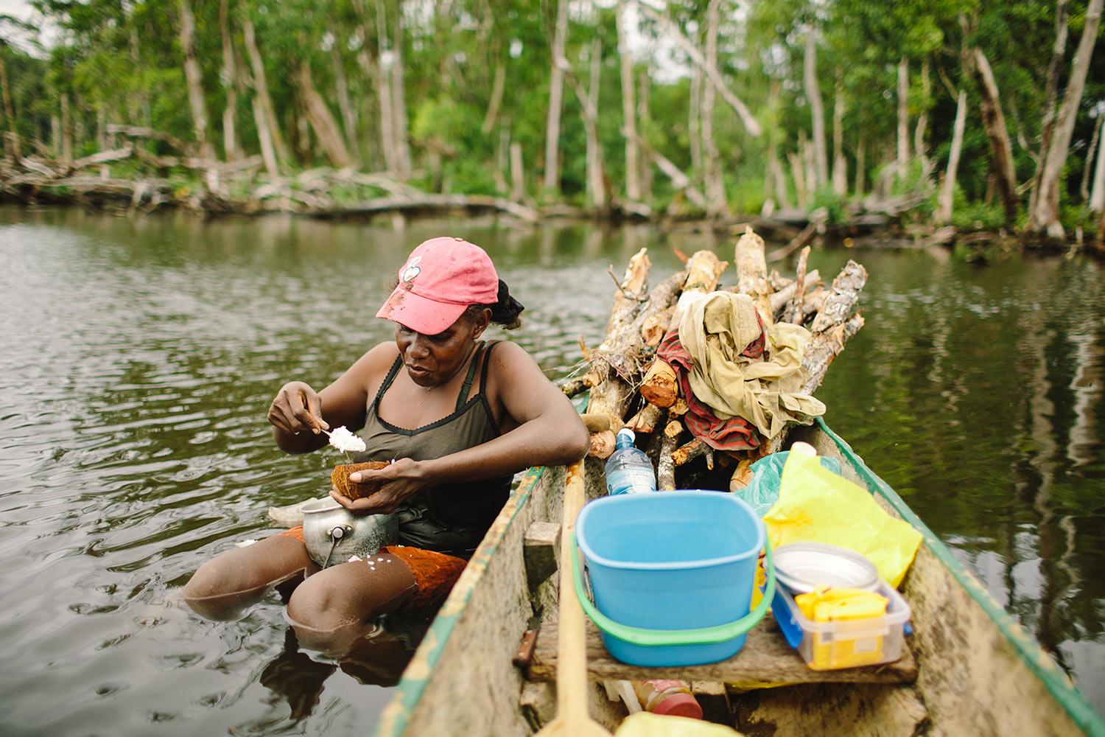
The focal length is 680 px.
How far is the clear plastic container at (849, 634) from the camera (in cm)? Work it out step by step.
Edge pixels: (773, 614), (910, 611)
True span ≈ 35.8 cm
Span in pixels = sqrt((910 - 773)^2 + (614 - 611)^2) = 137 px
Distance = focal length * true span / span in pixels = 680 * 35.8 / 137 = 177.7 cm
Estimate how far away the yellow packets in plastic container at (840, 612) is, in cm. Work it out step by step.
Edge pixels: (795, 603), (887, 603)
True span ≈ 23.9 cm
Span in pixels = 887 - 795 = 92 px
Distance = focal length * true span / span in pixels = 680 * 23.9 / 92 = 176.7 cm
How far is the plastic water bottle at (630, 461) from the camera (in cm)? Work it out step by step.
Edge pixels: (629, 428), (629, 493)
True span ≈ 30.3 cm
Span in pixels = 493 - 428 = 65 px
Distance = focal length * true span / span in pixels = 680 * 30.3 / 65 = 317.0 cm
